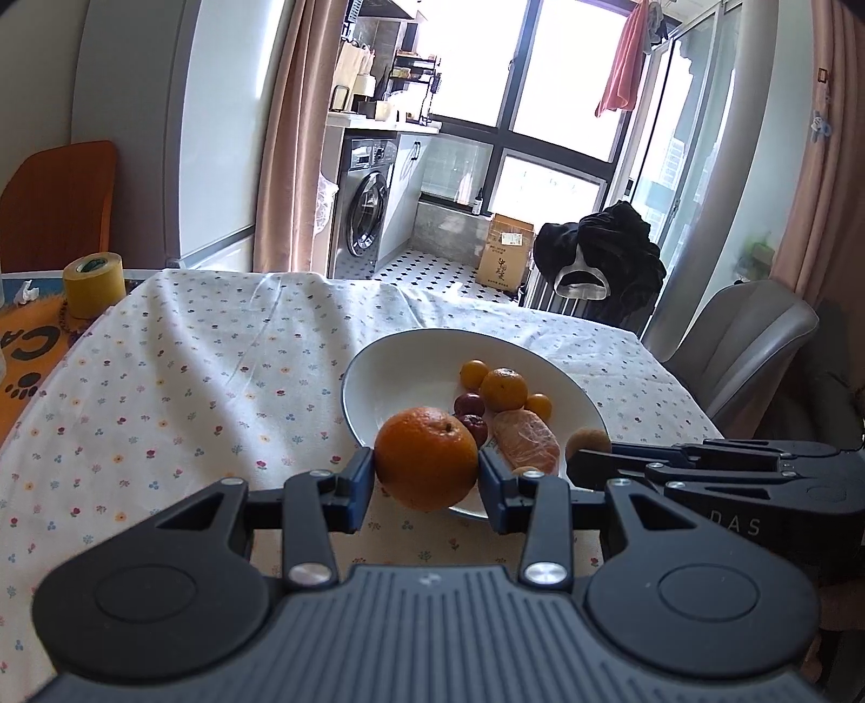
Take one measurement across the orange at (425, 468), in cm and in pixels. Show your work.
True span ≈ 3.8 cm
Edge pixels: (424, 407), (427, 511)
Span in the image = sqrt((427 - 424)^2 + (511 - 407)^2) = 104 px
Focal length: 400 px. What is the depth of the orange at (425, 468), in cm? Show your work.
Distance from the camera = focal length * true span / span in the image = 400 * 3.8 / 104 = 14.6 cm
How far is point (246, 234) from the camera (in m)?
1.057
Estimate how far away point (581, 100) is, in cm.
211.7
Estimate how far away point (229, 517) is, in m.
0.073
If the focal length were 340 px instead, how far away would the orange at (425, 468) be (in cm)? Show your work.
Distance from the camera = focal length * true span / span in the image = 340 * 3.8 / 104 = 12.4 cm
